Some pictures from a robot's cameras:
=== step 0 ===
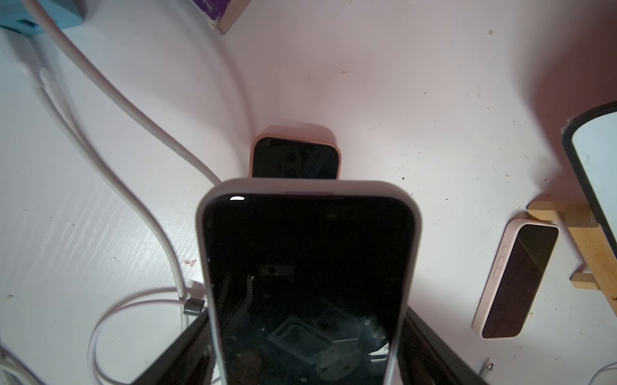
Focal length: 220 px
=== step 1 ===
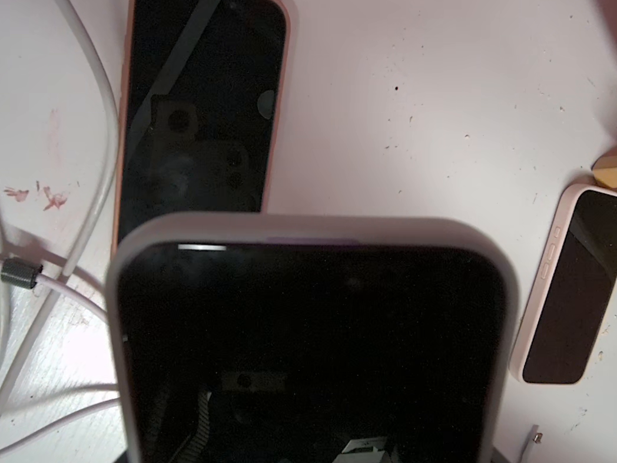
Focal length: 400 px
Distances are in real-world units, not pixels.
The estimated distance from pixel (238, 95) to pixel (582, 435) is 41.5 centimetres.
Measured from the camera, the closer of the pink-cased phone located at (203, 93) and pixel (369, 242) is pixel (369, 242).
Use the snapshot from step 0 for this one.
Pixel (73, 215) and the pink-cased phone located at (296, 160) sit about 16.7 centimetres from each other.
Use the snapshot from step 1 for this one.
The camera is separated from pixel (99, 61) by 18.7 centimetres.
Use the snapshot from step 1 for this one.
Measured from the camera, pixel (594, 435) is 37.5 centimetres away.
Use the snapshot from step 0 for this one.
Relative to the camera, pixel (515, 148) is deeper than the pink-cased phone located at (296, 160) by 6.1 centimetres.
